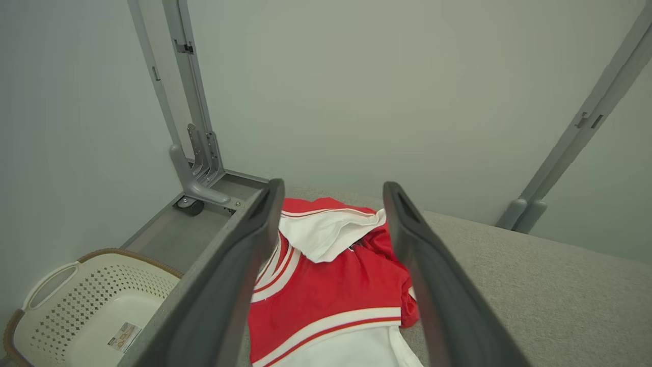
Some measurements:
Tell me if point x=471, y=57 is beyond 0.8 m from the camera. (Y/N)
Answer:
N
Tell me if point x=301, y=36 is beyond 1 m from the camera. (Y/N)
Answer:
N
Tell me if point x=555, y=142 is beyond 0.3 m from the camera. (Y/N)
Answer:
Y
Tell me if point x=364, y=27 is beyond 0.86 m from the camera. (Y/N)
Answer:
N
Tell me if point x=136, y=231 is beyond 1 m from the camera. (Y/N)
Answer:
N
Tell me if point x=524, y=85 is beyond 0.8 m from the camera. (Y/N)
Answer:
N
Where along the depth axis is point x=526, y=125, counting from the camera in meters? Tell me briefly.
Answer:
The picture puts point x=526, y=125 at a depth of 0.528 m.
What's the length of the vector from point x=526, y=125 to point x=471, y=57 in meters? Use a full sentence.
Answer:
The segment joining point x=526, y=125 and point x=471, y=57 has a length of 0.209 m.
